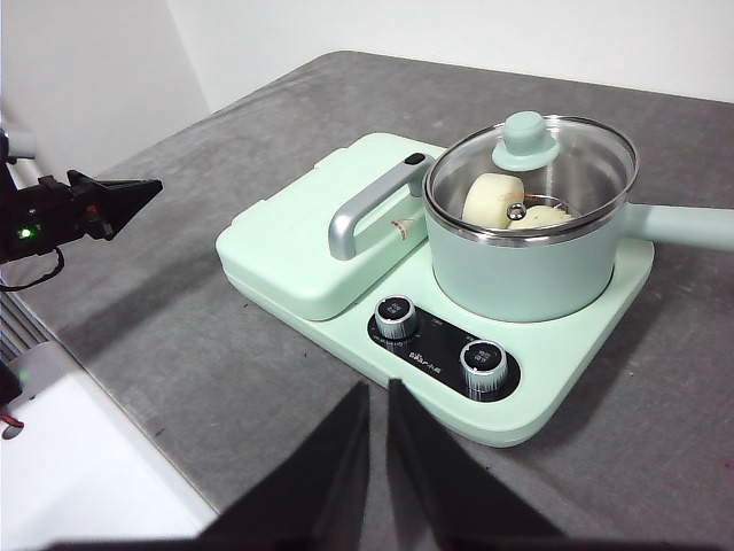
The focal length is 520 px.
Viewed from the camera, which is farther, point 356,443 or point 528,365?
point 528,365

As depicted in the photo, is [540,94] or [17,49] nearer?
[540,94]

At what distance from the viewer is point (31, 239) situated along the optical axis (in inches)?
17.96

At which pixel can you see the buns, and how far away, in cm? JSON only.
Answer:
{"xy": [496, 199], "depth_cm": 42.6}

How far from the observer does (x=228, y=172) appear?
2.622 feet

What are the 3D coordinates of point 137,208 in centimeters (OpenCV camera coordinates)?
(-23.8, -6.5, 51.8)

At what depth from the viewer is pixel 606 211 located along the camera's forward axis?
1.164 feet

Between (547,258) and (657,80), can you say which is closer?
(547,258)

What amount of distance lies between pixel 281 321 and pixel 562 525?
0.316m

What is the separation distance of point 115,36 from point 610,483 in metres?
1.534

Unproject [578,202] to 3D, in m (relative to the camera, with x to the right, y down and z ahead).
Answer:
(0.165, -0.058, 0.423)

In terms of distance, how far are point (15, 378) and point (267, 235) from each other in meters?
0.307

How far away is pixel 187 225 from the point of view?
709mm

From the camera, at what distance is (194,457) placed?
43.7 centimetres

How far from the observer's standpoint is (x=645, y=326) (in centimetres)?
45.4

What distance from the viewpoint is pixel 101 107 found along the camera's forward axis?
1423 mm

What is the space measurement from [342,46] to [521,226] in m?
0.869

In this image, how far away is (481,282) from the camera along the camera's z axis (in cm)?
39.7
